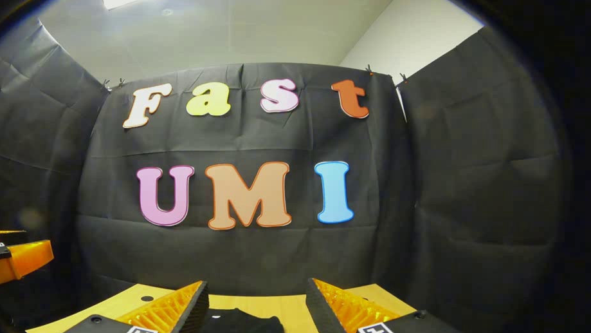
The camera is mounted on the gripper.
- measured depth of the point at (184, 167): 847 mm.
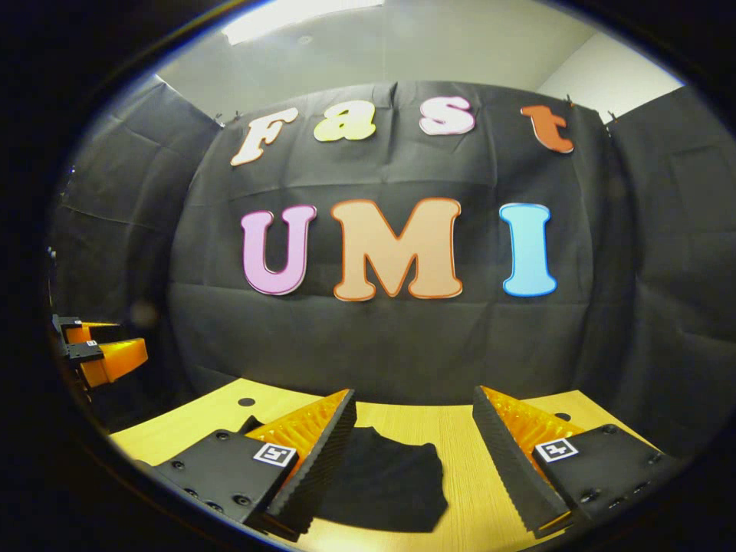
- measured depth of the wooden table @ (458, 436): 440 mm.
